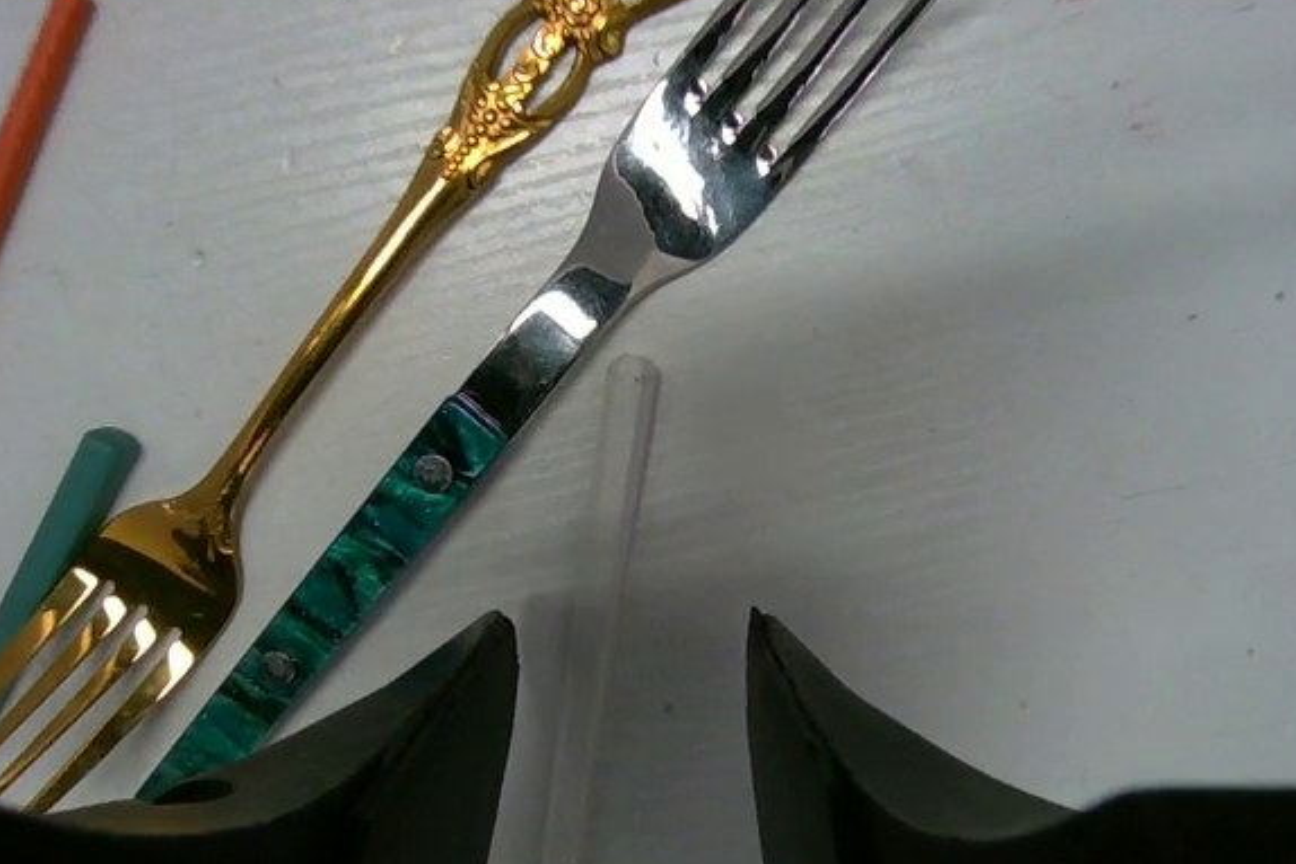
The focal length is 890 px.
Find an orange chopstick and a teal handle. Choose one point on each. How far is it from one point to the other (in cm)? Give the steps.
Orange chopstick: pixel (59, 41), depth ~ 13.3 cm
Teal handle: pixel (414, 501), depth ~ 14.4 cm
Offset across the image ~ 8.6 cm
Depth offset = 14.4 - 13.3 = 1.1 cm
Distance = sqrt(offset across the image**2 + depth offset**2) = sqrt(8.6**2 + 1.1**2) = 8.7 cm
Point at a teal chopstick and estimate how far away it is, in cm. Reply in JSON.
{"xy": [109, 452], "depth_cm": 14.8}
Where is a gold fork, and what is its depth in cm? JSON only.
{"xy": [154, 587], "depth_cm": 15.5}
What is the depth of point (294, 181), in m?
0.140
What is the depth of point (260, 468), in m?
0.152
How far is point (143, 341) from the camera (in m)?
0.147
